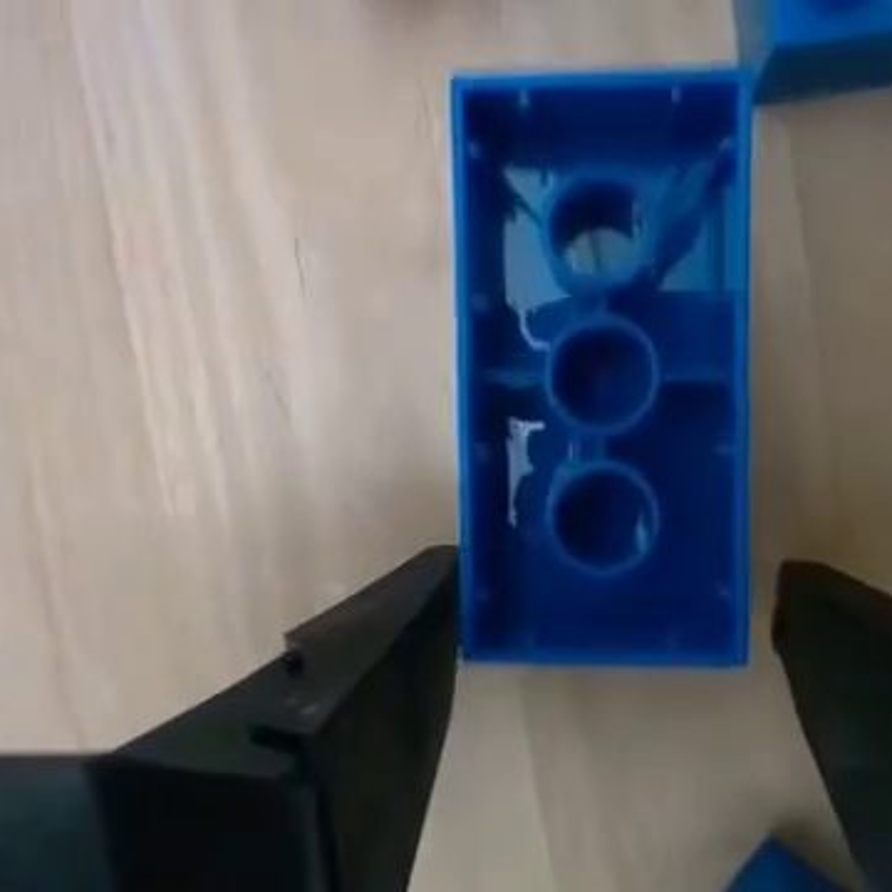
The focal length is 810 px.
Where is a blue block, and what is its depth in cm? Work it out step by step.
Pixel: (598, 152)
Edges: (602, 73), (602, 662)
Apparent span = 662 − 73 = 589 px
Real span ≈ 6.5 cm
Depth = focal length × real span ÷ apparent span = 810 × 6.5 ÷ 589 = 8.9 cm
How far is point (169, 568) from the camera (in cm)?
11.6
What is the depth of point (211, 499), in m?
0.115
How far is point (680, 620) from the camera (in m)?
0.097
